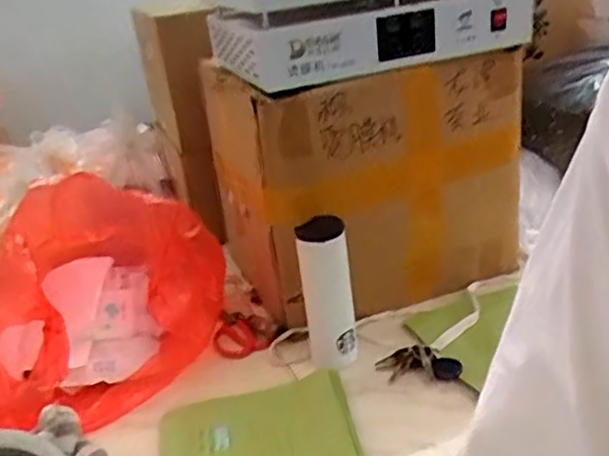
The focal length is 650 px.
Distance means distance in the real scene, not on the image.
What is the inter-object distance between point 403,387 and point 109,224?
0.541 meters

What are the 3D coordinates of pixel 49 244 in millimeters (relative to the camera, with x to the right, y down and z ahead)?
(-403, 25, 1025)

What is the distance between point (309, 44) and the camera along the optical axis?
33.68 inches

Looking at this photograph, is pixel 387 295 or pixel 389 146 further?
pixel 387 295

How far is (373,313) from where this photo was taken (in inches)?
41.48

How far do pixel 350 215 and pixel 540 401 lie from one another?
698 millimetres

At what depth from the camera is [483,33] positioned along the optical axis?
93.6 cm

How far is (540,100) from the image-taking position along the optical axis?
1365 millimetres

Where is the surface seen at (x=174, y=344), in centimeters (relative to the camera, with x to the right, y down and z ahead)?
(-20.1, 18.0, 100.2)

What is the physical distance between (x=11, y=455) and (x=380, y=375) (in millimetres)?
474

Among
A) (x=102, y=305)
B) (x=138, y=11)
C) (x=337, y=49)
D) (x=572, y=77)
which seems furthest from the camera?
(x=572, y=77)

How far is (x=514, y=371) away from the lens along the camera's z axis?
29.2 centimetres

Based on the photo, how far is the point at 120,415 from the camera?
0.911m

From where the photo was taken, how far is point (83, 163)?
148.8cm

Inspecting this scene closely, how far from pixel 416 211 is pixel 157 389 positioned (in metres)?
0.470

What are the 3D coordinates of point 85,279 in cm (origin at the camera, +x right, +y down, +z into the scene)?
(-39.4, 9.3, 116.7)

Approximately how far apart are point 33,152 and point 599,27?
1428 millimetres

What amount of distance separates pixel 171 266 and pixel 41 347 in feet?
0.826

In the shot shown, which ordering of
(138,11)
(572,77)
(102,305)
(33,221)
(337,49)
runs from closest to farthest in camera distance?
(337,49), (33,221), (102,305), (138,11), (572,77)

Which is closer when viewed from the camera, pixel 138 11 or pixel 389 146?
pixel 389 146

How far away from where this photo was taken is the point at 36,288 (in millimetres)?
859

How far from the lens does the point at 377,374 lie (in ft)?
2.993
